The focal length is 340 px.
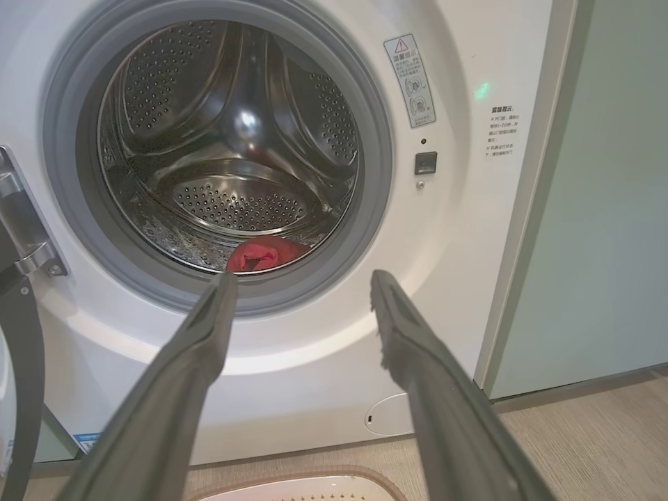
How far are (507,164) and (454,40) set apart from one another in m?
0.129

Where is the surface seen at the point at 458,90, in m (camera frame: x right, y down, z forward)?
(0.108, -0.140, 0.298)

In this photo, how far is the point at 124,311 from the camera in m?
0.378

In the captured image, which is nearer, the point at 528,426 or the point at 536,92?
the point at 536,92

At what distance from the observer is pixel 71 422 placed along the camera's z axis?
45.2 cm

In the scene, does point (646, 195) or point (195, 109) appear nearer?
point (646, 195)

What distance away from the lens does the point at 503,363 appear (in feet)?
1.675

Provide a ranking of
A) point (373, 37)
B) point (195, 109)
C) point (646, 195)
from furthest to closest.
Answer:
point (195, 109) > point (646, 195) > point (373, 37)

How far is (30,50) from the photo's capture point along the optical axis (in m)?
0.239

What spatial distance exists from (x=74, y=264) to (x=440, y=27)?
1.360 ft

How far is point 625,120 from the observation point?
342mm

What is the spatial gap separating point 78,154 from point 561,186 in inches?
18.92

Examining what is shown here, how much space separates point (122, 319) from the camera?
15.07 inches

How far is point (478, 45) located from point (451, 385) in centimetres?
30.1

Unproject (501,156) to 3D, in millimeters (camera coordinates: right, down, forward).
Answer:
(160, -90, 331)

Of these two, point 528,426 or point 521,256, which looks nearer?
point 521,256

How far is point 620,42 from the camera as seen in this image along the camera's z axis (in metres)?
0.301

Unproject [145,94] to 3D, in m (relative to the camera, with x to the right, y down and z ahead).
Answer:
(-0.304, -0.250, 0.520)

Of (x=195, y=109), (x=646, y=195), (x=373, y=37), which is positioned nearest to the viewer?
(x=373, y=37)

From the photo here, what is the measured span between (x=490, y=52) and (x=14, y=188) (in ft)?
1.425

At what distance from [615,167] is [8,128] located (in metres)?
0.589

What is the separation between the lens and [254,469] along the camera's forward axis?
1.812ft

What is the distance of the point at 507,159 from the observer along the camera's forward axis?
1.094 feet
